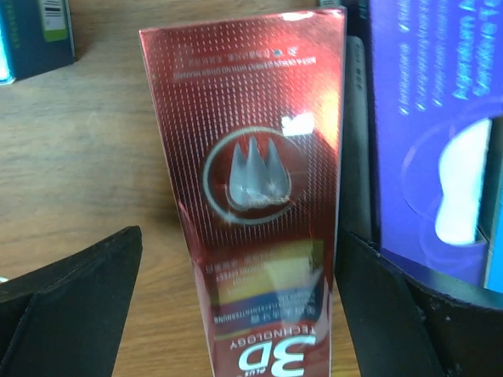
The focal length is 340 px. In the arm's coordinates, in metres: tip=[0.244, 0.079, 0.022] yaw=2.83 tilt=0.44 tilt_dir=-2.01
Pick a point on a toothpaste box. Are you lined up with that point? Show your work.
Toothpaste box: at (246, 89)
Going straight down, the gripper lands at: (234, 232)
Offset right in the picture ≈ 0.002 m
Offset up in the picture ≈ 0.066 m
Picture right, in the arm's axes = (cos(yaw), sin(yaw)) = (cos(2.83), sin(2.83)) = (-0.952, 0.307)
Picture up, in the arm's axes = (-sin(yaw), cos(yaw)) = (-0.307, -0.952)
Move = offset right * picture right + offset up * picture up = 0.002 * (-0.952, 0.307) + 0.066 * (-0.307, -0.952) = (-0.022, -0.062) m
Goal = tip + move = (0.244, 0.079) + (-0.022, -0.062) = (0.222, 0.017) m
Distance to move = sqrt((-0.022)^2 + (-0.062)^2) = 0.066 m
Lined up (within 0.02 m)? 0.066 >= 0.02, so no
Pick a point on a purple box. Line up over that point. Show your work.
Purple box: at (438, 33)
Going straight down, the gripper lands at: (234, 232)
Offset right in the picture ≈ 0.051 m
Offset up in the picture ≈ 0.080 m
Picture right, in the arm's axes = (cos(yaw), sin(yaw)) = (cos(2.83), sin(2.83)) = (-0.952, 0.307)
Picture up, in the arm's axes = (-sin(yaw), cos(yaw)) = (-0.307, -0.952)
Move = offset right * picture right + offset up * picture up = 0.051 * (-0.952, 0.307) + 0.080 * (-0.307, -0.952) = (-0.073, -0.061) m
Goal = tip + move = (0.244, 0.079) + (-0.073, -0.061) = (0.171, 0.018) m
Distance to move = sqrt((-0.073)^2 + (-0.061)^2) = 0.095 m
Lined up to begin with (within 0.02 m)? 0.095 >= 0.02, so no
